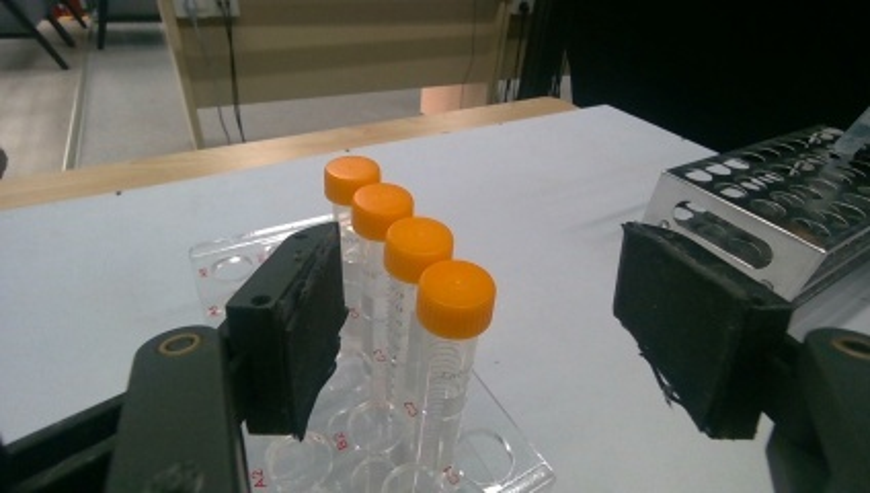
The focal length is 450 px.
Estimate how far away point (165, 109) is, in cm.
226.2
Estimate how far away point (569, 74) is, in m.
1.54
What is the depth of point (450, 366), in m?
0.13
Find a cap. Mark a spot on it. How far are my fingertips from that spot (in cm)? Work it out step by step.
Where the fingertips would meet: pixel (474, 254), depth ≈ 11.2 cm
Cap: pixel (458, 286), depth ≈ 11.7 cm
Ahead = object depth − fingertip depth = 11.7 − 11.2 = 0.5 cm
Right of the fingertips ≈ -0.3 cm
Down from the fingertips ≈ 0.9 cm
Distance = √(ahead² + right² + down²) = √(0.5² + (-0.3)² + 0.9²) = 1.1 cm
